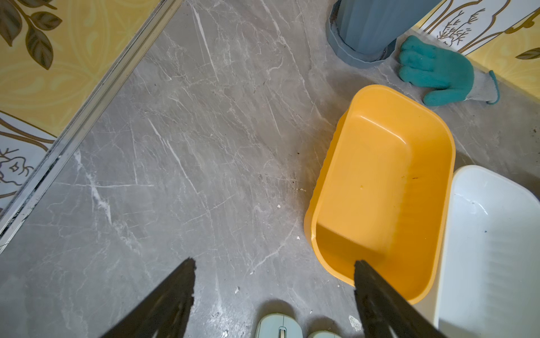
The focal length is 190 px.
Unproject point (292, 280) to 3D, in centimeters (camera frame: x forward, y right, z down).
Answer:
(25.8, 2.8, 14.9)

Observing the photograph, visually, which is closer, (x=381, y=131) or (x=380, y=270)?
(x=380, y=270)

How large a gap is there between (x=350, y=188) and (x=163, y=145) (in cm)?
28.3

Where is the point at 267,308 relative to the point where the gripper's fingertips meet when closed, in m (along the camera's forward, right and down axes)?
(0.152, -0.006, 0.126)

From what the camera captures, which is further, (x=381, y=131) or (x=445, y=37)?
(x=445, y=37)

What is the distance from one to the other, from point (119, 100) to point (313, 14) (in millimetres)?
353

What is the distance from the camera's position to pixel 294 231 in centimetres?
27.2

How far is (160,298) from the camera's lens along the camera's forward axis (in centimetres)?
7.1

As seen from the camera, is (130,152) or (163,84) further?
(163,84)

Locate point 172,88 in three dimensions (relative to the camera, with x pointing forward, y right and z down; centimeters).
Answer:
(28.3, -14.9, -10.6)

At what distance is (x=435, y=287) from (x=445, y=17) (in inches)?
18.59

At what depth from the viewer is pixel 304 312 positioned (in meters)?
0.253

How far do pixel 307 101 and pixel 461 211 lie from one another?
0.314 meters

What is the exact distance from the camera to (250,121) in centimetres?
29.3

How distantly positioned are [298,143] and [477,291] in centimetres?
35.6

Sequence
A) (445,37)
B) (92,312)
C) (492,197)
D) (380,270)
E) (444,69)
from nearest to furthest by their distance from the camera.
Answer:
(92,312), (380,270), (492,197), (444,69), (445,37)

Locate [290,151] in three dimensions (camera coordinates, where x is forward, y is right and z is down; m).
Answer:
(0.294, 0.030, -0.018)

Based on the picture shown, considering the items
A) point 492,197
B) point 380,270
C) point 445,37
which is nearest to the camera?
point 380,270

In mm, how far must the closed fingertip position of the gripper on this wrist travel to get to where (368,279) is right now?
44

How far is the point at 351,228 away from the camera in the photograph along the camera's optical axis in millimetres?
283

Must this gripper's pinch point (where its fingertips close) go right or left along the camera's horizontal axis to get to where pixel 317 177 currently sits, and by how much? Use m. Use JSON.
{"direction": "right", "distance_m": 0.071}

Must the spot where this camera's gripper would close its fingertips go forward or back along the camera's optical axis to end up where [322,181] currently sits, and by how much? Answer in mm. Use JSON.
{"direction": "forward", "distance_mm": 140}

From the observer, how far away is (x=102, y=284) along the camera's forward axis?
223 mm

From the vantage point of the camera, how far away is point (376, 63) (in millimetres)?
339

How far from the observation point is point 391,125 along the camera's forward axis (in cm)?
31.3

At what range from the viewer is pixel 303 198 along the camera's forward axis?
0.283 meters

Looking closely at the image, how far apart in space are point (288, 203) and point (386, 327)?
0.211 m
